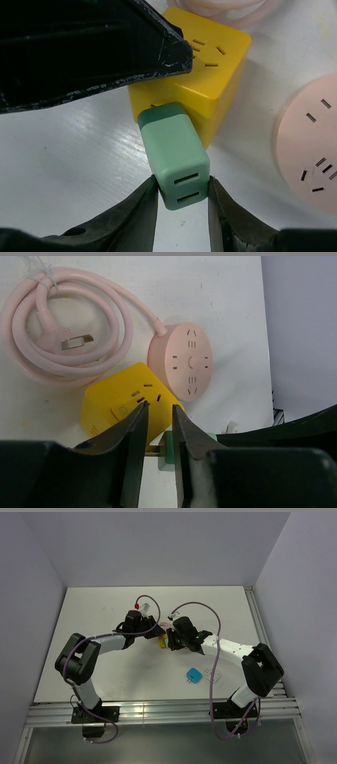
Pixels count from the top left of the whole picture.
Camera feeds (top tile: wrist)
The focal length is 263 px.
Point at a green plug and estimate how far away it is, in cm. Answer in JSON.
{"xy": [175, 153], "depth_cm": 12.8}
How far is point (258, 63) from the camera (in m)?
0.20
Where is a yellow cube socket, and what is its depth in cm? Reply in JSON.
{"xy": [207, 66], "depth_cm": 14.3}
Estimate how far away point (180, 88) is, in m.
0.14
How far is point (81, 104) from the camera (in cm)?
23.8
